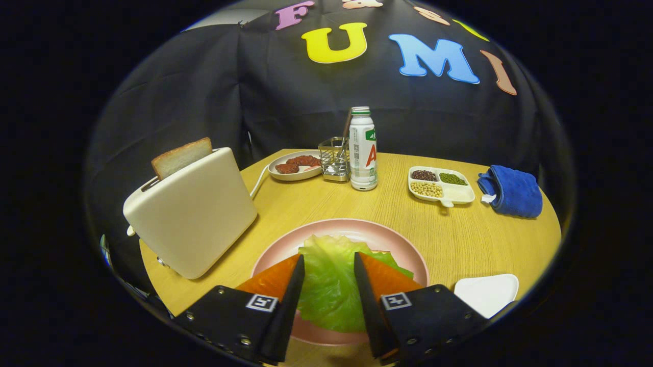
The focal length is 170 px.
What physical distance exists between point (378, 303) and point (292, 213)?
274 mm

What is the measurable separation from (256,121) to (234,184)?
2.319 ft

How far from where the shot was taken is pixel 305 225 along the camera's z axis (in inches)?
9.25

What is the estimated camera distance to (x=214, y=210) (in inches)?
8.04

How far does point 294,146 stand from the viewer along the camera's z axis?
775mm

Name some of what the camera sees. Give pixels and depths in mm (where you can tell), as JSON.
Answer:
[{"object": "green lettuce leaf", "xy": [328, 291], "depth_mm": 117}, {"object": "metal wire holder", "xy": [333, 160]}, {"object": "white tray", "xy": [487, 293]}, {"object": "cream toaster", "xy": [196, 224], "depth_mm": 172}, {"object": "white bottle", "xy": [363, 150], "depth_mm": 315}, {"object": "blue cloth", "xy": [509, 191]}]

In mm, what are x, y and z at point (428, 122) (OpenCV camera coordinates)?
(376, -300, 516)

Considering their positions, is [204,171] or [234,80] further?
[234,80]

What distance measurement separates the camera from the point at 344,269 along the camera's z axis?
0.133m

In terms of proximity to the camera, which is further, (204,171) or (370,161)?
(370,161)

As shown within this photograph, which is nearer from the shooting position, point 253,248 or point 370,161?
point 253,248

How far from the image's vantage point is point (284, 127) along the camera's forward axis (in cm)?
73.4

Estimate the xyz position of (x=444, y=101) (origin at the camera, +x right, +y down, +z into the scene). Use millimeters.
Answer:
(435, -392, 438)

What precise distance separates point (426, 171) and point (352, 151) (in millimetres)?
218

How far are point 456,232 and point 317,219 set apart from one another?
25.0cm

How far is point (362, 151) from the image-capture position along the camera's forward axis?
1.039 feet

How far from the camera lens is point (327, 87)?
570mm

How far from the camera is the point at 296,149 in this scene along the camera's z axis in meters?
0.775
